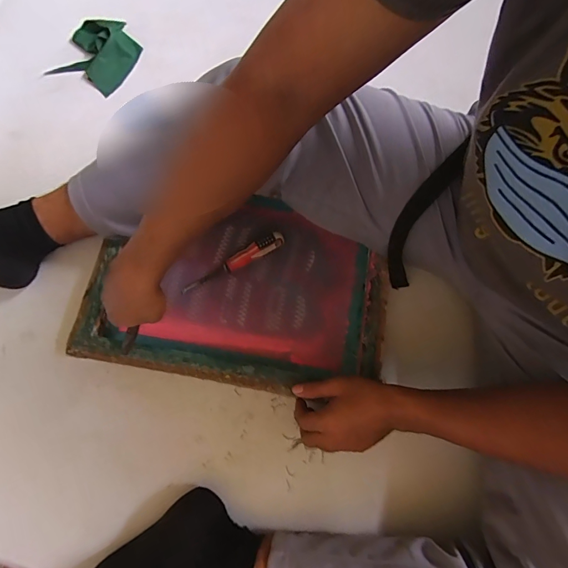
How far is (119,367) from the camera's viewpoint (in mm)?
558

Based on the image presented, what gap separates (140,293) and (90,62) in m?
0.60

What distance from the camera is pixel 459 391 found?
43.8cm

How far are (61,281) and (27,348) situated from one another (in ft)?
0.37

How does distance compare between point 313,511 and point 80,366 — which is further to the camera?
point 80,366

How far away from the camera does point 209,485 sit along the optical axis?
1.670 ft

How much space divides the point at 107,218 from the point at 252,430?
1.207ft

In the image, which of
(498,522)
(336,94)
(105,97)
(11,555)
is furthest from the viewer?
(105,97)

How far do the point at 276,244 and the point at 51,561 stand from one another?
0.52 meters

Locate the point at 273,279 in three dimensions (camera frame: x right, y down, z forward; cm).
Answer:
(-1.7, -0.7, 62.0)

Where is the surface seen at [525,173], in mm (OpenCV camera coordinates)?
(201, -92, 312)

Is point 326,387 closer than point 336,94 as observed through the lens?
No

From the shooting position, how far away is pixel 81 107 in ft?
2.34

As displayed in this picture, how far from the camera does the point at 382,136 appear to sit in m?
0.47

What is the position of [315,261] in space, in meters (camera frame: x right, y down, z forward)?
(0.052, -0.037, 0.626)

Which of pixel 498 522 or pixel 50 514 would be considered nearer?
pixel 498 522

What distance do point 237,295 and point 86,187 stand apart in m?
0.27

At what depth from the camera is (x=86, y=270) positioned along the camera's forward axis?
0.59m

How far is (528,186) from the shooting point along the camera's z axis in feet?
1.05

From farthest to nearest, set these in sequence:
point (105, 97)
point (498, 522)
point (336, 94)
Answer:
point (105, 97)
point (498, 522)
point (336, 94)

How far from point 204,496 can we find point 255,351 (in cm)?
20.3

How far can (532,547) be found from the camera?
14.98 inches

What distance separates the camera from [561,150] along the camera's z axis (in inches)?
10.90
